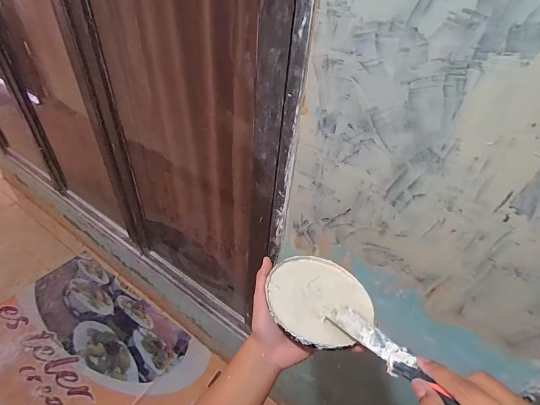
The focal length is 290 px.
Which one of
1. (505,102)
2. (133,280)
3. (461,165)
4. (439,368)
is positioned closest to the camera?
(439,368)

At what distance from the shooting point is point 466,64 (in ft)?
1.227

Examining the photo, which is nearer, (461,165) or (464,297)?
(461,165)

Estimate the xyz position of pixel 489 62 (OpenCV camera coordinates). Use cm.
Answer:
(26.9, -17.1, 36.1)

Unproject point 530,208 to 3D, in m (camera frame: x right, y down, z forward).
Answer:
(0.363, 0.008, 0.409)

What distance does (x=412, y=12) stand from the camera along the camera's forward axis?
0.380 m

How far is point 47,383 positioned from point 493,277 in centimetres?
169.6

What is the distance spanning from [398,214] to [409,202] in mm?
35

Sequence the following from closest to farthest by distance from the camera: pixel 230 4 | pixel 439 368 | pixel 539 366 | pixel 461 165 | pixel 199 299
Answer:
pixel 439 368 < pixel 461 165 < pixel 539 366 < pixel 230 4 < pixel 199 299

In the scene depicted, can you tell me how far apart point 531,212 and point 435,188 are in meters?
0.123

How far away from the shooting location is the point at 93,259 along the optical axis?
1.762 metres

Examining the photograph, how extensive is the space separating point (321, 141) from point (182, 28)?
76.1 cm

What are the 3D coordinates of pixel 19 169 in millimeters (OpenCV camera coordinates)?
(-1626, -217, 1912)

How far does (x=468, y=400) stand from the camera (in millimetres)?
253

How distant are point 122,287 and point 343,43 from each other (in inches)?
66.41

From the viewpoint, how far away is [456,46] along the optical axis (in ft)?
1.218

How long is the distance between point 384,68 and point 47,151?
1.682m

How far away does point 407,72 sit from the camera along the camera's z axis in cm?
41.6

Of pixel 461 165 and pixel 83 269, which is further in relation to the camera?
pixel 83 269

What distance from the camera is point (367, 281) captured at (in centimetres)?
64.9

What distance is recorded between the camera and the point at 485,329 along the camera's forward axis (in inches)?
21.32

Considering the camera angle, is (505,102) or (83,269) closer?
(505,102)

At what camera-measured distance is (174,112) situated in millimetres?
1158
